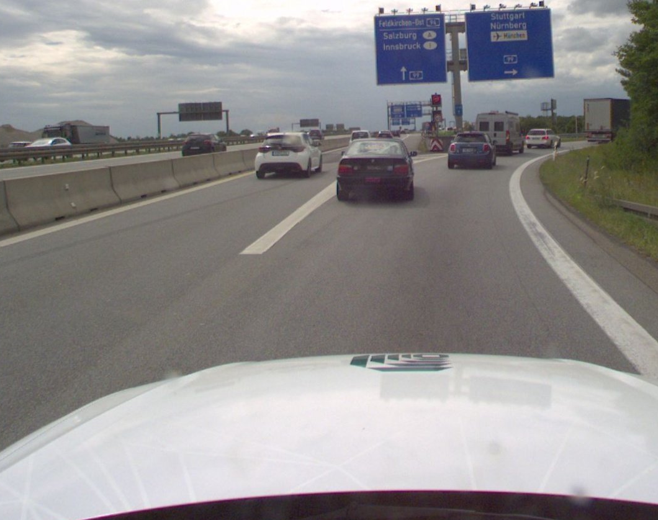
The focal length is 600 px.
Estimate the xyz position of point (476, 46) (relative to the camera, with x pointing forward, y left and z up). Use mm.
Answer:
(45276, -11886, 16708)

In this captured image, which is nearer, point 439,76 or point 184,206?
point 184,206

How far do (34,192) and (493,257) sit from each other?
8059 mm

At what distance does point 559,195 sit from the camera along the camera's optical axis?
12.9 metres

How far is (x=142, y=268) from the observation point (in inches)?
286

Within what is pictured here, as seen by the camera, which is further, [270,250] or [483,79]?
[483,79]

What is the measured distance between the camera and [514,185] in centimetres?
1563

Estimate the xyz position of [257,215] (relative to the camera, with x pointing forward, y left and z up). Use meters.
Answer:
(11.19, 1.24, 0.83)

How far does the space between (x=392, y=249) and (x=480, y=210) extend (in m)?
3.94

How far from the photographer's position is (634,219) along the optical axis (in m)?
8.50

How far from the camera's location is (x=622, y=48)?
19.4 meters

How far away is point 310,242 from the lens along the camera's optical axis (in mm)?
8399

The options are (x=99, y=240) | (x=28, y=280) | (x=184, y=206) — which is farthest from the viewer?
(x=184, y=206)

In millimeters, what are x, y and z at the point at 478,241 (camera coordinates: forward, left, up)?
(8050, -2019, 236)

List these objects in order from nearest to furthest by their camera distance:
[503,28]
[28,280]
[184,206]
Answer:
[28,280] → [184,206] → [503,28]

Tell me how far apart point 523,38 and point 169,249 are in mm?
43803

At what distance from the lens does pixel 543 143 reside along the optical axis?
139ft

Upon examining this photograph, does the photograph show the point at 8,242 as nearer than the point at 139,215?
Yes

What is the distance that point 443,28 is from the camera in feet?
148

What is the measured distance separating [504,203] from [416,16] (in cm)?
3797

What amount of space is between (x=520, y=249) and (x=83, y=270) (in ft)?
17.0

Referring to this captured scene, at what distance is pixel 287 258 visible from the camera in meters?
7.49

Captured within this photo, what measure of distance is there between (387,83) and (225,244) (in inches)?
1606
